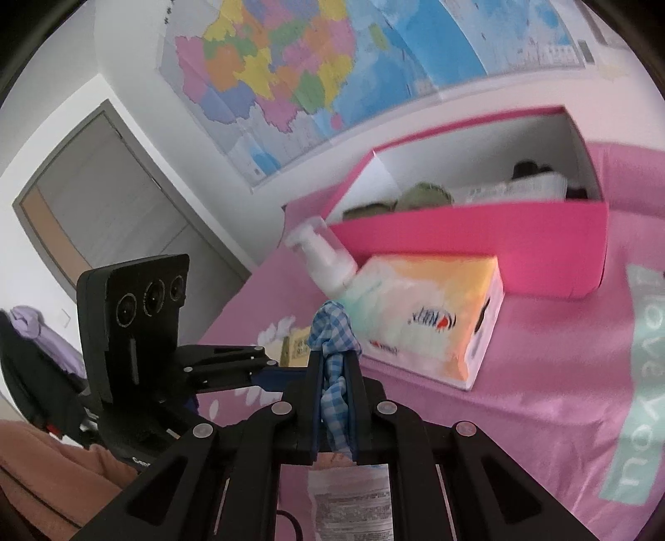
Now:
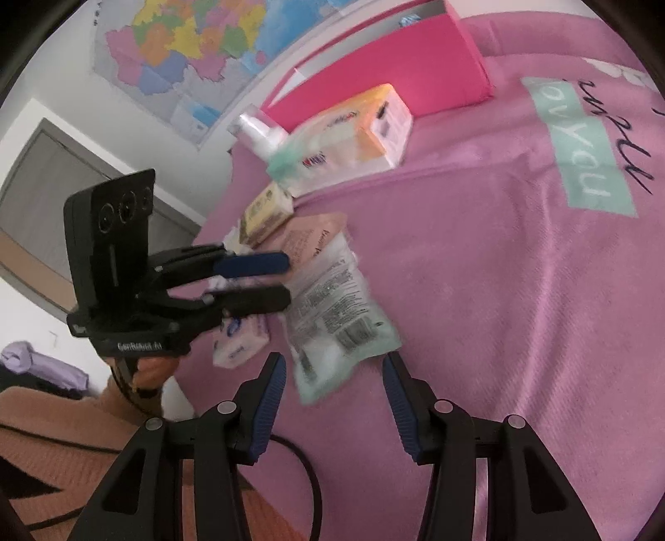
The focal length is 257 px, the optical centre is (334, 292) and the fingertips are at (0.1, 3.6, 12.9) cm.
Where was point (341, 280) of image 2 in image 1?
[381, 514]
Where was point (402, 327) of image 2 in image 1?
out of view
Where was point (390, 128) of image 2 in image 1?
[481, 338]
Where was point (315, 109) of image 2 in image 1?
[396, 246]
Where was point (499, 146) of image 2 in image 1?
[582, 408]
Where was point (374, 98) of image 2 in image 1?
[478, 294]
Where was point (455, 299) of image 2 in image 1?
out of view
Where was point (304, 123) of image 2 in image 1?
[379, 262]
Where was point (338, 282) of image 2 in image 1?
[378, 515]
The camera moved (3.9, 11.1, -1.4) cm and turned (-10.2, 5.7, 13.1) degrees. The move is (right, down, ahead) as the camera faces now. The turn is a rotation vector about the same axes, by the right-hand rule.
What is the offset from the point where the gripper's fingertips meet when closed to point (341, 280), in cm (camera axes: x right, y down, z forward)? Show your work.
Match in image 1: (381, 514)
Lens distortion: too large to triangulate
Depth by eye ≈ 15.5 cm
Right of the camera = (x - centre x) × depth / focal length = (341 - 334) × 15.5 / 257 = 0.4 cm
Down from the camera = (y - centre y) × depth / focal length = (280 - 292) × 15.5 / 257 = -0.7 cm
From the fingertips = (right, down, depth) - fingertips = (0.4, -0.7, 15.5) - (0.1, 3.6, 12.9) = (0.3, -4.3, 2.6) cm
Between the fingers? no
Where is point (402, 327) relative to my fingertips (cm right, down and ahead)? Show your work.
Match in image 1: out of view, so can't triangulate
Depth by eye ≈ 12.8 cm
Right of the camera = (x - centre x) × depth / focal length = (402 - 334) × 12.8 / 257 = 3.4 cm
Down from the camera = (y - centre y) × depth / focal length = (327 - 292) × 12.8 / 257 = 1.7 cm
From the fingertips = (right, down, depth) - fingertips = (3.4, 1.7, 12.8) - (0.1, 3.6, 12.9) = (3.3, -1.9, -0.1) cm
Between the fingers? no
